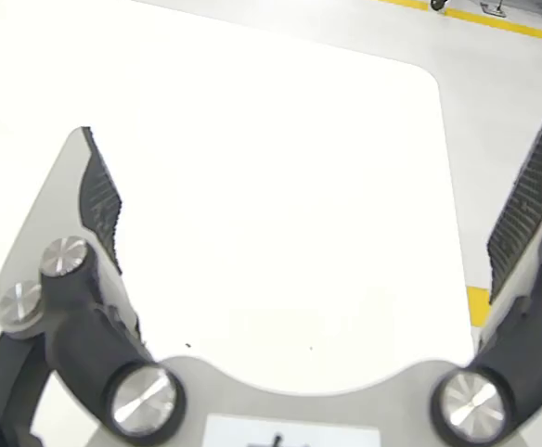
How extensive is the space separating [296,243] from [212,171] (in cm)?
8.7

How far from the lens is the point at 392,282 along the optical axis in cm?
32.7

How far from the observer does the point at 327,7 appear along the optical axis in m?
1.71

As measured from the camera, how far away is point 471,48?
1.62 m

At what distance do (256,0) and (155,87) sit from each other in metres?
1.51

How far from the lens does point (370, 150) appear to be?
38.6 centimetres

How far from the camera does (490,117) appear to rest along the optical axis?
1.41m

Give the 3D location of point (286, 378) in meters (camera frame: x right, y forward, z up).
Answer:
(0.009, 0.289, -0.088)

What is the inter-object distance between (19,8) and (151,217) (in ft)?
0.94

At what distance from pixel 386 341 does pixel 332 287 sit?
47 millimetres

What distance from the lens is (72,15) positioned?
42.2cm

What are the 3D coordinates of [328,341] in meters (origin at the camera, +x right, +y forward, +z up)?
(0.035, 0.303, -0.071)

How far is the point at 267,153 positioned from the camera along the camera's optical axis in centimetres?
37.0

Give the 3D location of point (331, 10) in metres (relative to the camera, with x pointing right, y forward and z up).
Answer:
(0.250, 1.707, 0.876)

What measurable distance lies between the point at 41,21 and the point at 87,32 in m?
0.05

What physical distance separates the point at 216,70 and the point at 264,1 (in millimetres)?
1484

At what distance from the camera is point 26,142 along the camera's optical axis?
1.115 feet

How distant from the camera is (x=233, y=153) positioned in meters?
0.36
